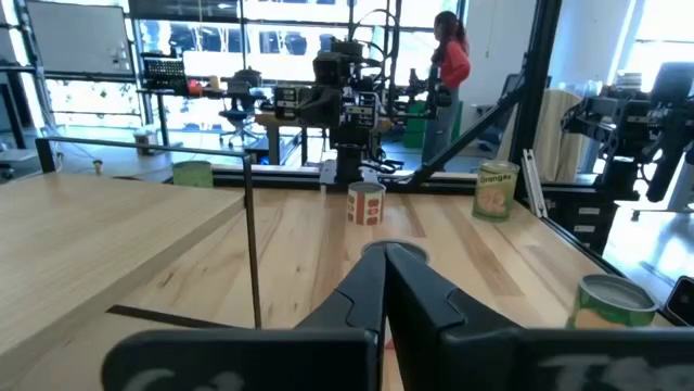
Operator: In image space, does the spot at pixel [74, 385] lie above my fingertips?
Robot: no
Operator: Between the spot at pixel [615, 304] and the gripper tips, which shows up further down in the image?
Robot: the spot at pixel [615, 304]
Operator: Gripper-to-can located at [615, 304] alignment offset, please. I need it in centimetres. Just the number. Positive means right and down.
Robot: [23.0, 14.2]
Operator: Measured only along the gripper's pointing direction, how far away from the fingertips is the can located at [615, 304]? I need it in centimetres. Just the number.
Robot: 16.8
